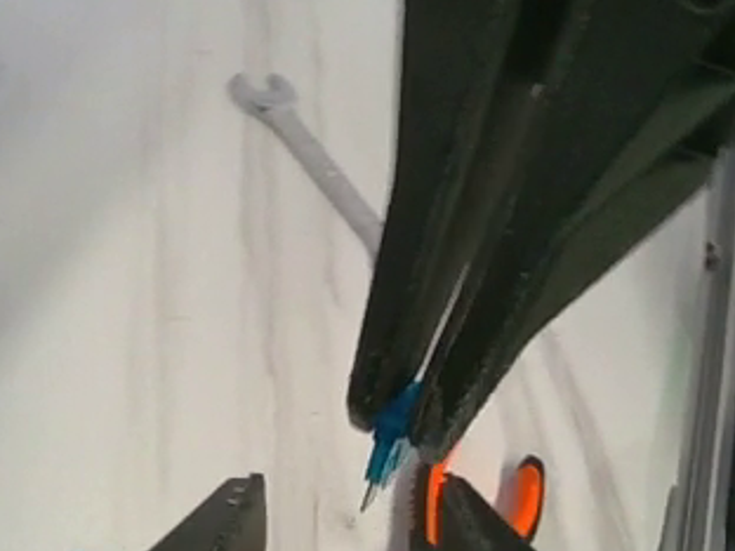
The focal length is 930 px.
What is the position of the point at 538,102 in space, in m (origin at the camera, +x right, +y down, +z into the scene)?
(0.022, -0.022, 0.125)

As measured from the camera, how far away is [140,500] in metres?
0.342

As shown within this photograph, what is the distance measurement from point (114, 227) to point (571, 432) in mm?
234

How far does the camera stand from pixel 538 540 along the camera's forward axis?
0.390m

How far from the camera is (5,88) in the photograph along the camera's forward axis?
458 mm

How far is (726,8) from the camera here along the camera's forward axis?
11.4 cm

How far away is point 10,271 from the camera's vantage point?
1.278ft

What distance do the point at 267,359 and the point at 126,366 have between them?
6.2 centimetres

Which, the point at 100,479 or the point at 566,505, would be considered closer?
the point at 100,479

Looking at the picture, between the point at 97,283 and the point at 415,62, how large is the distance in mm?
301

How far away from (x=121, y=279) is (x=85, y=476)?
99 mm

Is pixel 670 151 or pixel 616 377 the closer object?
pixel 670 151

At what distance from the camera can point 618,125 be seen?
0.394ft

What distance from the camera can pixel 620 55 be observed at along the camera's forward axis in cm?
11.8

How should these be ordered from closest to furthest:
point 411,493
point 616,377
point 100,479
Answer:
point 100,479 → point 411,493 → point 616,377

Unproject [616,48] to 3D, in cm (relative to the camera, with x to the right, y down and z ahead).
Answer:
(3.1, -2.8, 11.8)

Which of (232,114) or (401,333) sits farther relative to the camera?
(232,114)

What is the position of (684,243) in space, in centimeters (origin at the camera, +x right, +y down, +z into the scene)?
(18.9, -1.8, 56.0)

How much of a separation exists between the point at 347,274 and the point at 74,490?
0.173 metres

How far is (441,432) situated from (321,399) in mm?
262

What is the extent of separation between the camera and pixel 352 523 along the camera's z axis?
36.5 centimetres

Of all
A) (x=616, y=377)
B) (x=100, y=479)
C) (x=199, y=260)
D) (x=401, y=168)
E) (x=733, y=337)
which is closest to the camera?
(x=401, y=168)

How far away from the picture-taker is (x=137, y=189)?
0.443 metres
